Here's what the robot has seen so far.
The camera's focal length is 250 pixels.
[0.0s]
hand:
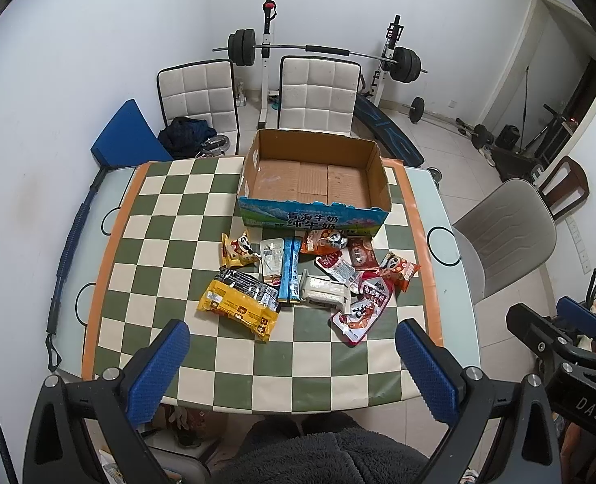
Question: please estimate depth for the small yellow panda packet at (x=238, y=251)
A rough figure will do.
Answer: 551 millimeters.

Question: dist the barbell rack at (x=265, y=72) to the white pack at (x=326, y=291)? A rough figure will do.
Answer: 2009 millimeters.

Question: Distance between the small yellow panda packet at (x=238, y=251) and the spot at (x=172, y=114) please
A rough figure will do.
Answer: 1067 millimeters.

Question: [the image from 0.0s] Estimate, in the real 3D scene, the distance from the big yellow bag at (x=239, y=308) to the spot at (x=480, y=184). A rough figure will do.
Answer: 2461 millimeters.

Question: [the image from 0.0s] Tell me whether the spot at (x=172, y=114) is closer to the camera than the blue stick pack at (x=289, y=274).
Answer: Nope.

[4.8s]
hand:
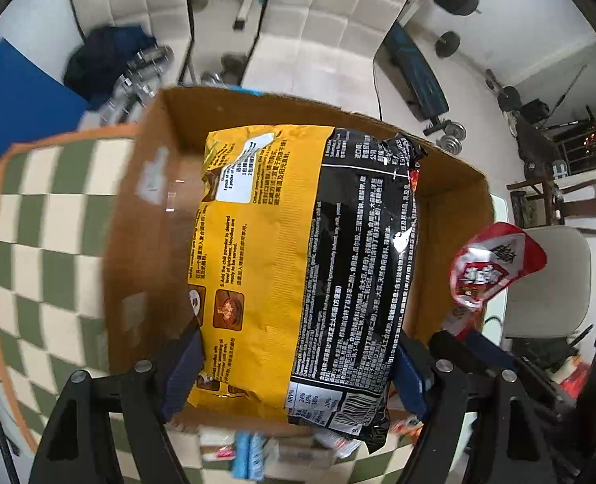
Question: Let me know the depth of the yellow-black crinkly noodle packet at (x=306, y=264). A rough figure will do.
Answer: 82 millimeters.

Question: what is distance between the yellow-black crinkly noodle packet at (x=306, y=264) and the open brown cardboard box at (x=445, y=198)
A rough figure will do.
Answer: 285 millimeters.

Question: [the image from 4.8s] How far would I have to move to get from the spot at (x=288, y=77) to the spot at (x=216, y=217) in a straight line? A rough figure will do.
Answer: 699 millimeters.

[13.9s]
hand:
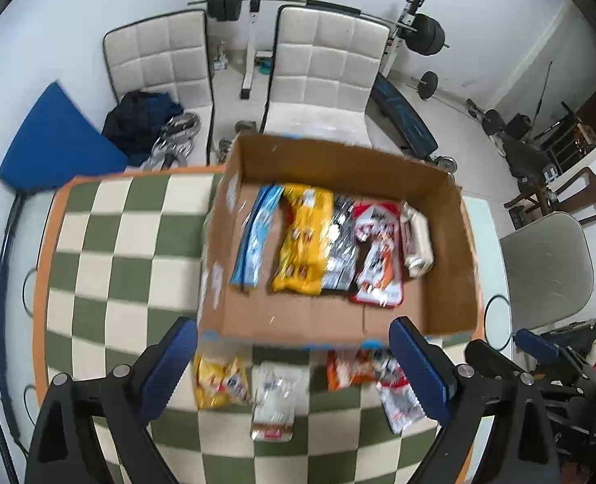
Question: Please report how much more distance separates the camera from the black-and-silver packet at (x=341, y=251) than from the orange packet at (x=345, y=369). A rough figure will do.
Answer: 48 millimeters.

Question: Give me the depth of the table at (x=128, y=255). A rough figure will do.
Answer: 334 millimeters.

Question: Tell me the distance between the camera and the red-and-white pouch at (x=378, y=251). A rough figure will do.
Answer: 374 millimeters.

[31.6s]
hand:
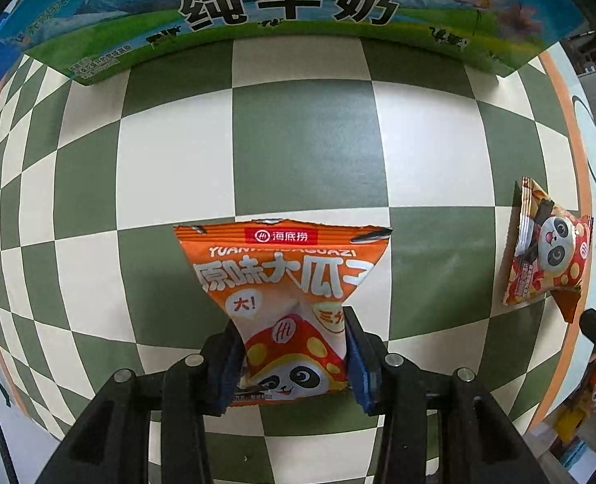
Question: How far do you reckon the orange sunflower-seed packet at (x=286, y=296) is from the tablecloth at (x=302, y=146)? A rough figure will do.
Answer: 69 millimeters.

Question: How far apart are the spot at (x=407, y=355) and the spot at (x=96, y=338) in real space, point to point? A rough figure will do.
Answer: 191 millimeters.

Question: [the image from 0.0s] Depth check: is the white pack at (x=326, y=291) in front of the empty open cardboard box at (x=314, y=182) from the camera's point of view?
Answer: Yep.

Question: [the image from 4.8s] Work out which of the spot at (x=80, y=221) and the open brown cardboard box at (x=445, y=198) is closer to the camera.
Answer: The spot at (x=80, y=221).

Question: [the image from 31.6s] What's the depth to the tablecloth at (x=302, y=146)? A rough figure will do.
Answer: 109 millimeters.

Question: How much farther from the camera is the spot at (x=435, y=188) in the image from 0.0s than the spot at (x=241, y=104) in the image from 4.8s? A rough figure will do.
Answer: 578 millimeters.

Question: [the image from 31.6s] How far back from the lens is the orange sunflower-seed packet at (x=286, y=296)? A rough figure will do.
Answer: 80 millimeters.

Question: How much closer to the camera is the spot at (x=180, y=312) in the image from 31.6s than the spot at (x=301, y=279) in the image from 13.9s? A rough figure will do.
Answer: 219 millimeters.

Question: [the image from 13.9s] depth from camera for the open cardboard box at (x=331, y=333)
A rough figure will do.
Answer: 336 millimeters.

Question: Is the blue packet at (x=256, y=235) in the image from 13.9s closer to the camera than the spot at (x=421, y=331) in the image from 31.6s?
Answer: Nope.

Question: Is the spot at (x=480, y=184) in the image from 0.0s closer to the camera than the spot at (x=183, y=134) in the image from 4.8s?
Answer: Nope.

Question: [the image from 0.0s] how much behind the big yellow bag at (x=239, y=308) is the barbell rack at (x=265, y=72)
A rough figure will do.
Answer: 1277 millimeters.

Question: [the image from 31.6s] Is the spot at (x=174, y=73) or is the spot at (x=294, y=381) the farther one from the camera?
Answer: The spot at (x=174, y=73).

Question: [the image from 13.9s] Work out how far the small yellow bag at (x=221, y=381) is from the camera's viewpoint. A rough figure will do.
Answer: 264 millimeters.

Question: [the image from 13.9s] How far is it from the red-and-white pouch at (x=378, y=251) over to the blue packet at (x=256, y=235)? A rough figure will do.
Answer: 187 millimeters.

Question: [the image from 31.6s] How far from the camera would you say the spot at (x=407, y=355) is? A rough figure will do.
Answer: 115 millimeters.

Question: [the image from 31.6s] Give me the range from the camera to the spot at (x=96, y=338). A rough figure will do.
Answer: 114 millimeters.

